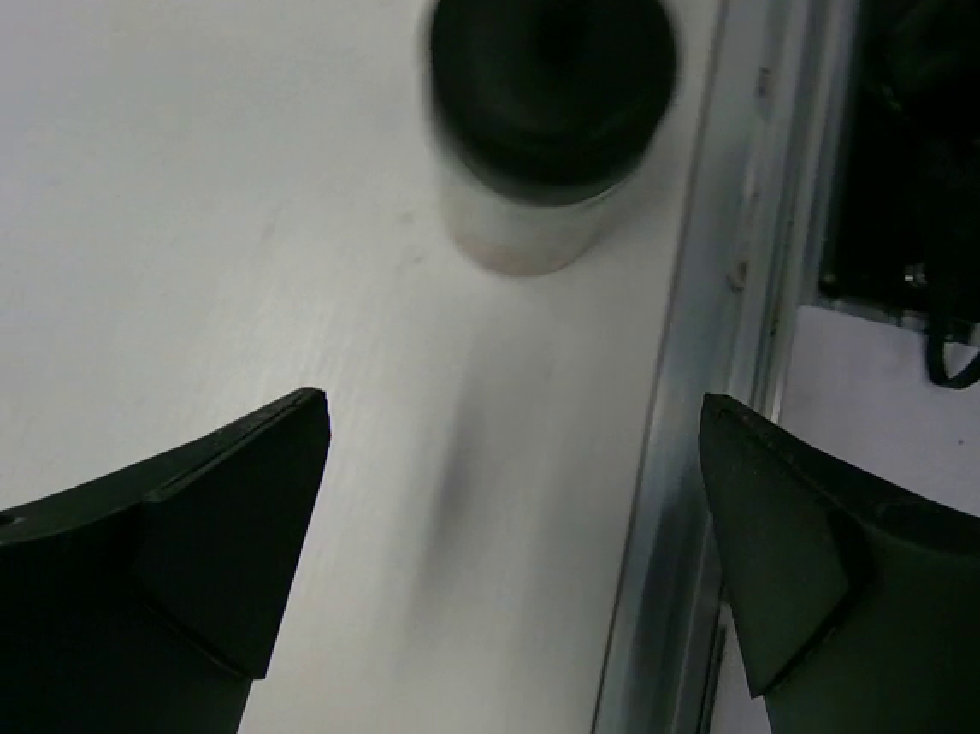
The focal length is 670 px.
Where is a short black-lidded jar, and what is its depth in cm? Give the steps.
Location: (553, 65)
Opposite edges: (434, 113), (672, 90)
Apparent size = sqrt((672 - 434)^2 + (113 - 90)^2) = 239 px
Actual size: about 5.7 cm
Depth = focal length * actual size / apparent size = 670 * 5.7 / 239 = 16.0 cm
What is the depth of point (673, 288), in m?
0.266
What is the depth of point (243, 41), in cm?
26.1
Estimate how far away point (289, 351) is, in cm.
24.8
